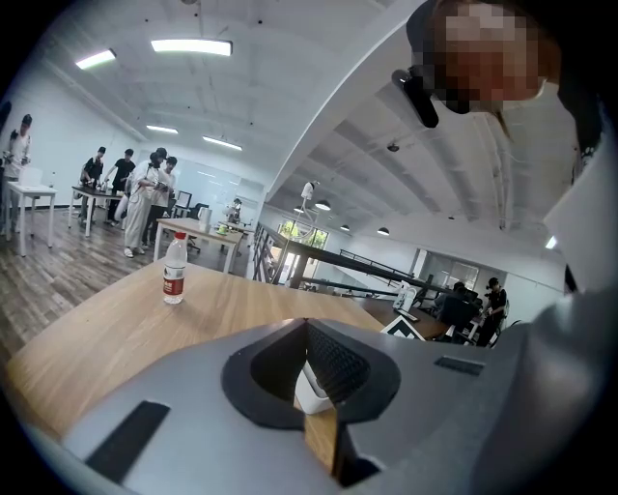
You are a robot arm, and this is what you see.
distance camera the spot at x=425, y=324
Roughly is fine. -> around 0.85 m
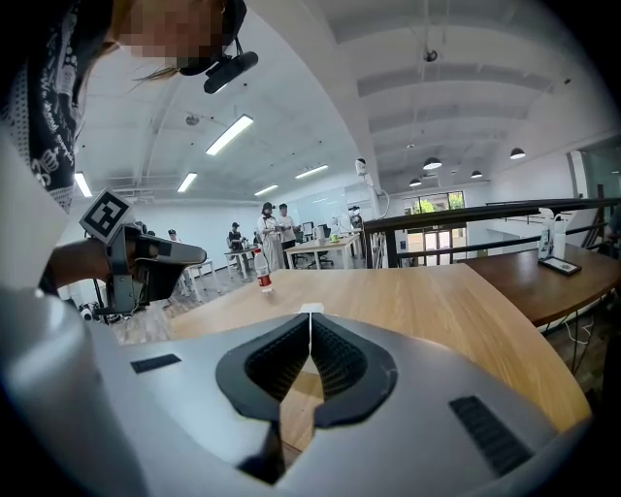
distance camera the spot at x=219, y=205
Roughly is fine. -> around 5.04 m
